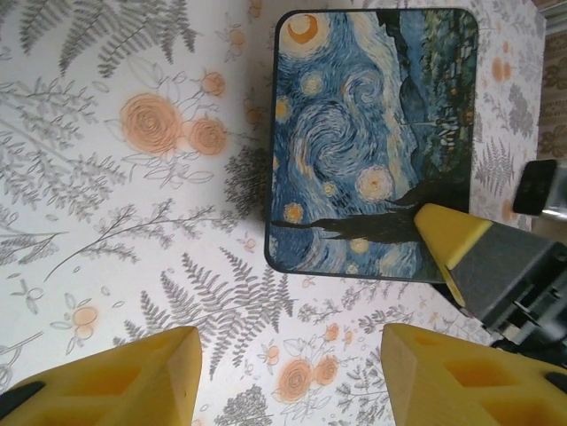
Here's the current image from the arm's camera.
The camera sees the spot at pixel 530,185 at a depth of 256 mm.
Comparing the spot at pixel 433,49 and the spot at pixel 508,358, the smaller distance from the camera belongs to the spot at pixel 508,358.
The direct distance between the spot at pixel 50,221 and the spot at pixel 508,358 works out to 225 mm.
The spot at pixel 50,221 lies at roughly 198 mm from the camera.
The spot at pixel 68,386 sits 60 mm from the camera.
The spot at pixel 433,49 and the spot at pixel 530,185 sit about 129 mm from each other.
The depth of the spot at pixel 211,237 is 262 mm.
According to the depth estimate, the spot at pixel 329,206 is 218 mm from the camera.
